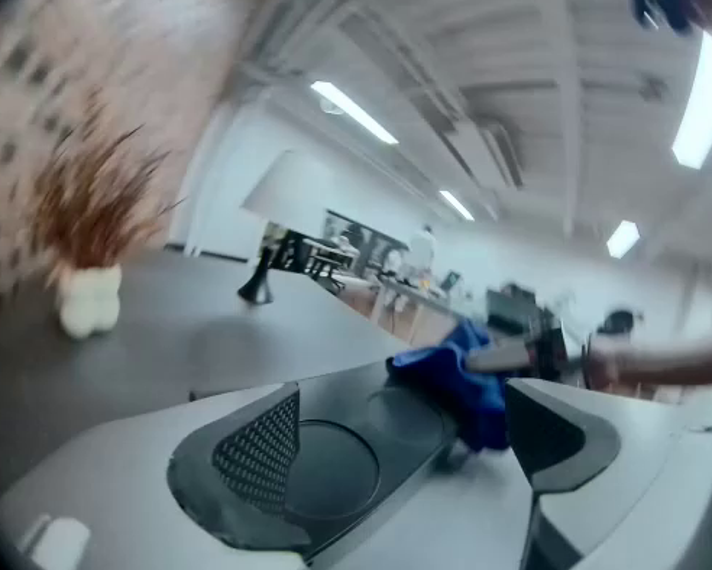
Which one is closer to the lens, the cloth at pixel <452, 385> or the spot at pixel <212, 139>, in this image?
Should be the cloth at pixel <452, 385>.
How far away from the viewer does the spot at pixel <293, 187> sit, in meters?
0.47 m or so.
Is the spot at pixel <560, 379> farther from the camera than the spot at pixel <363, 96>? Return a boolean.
False
